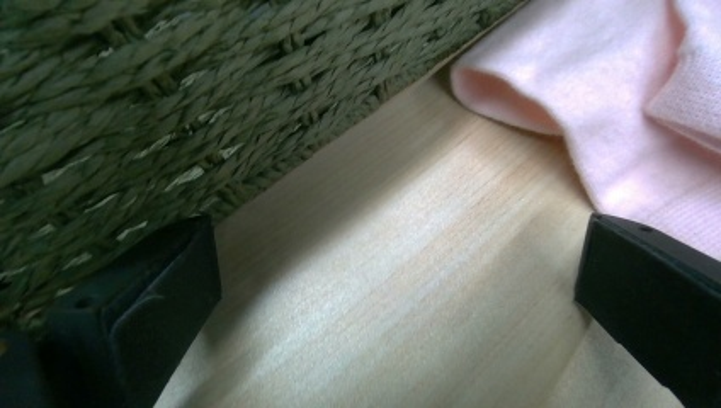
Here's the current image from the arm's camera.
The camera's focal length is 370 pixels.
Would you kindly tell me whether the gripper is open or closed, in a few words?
It is open
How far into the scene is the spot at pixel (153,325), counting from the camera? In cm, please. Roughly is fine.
6
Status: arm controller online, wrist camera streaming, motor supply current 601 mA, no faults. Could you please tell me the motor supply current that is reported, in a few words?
601 mA
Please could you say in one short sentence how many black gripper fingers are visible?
There are two black gripper fingers visible.
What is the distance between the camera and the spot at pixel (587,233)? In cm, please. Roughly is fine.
8
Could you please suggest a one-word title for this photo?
Textures
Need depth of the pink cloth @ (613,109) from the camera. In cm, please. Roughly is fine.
10
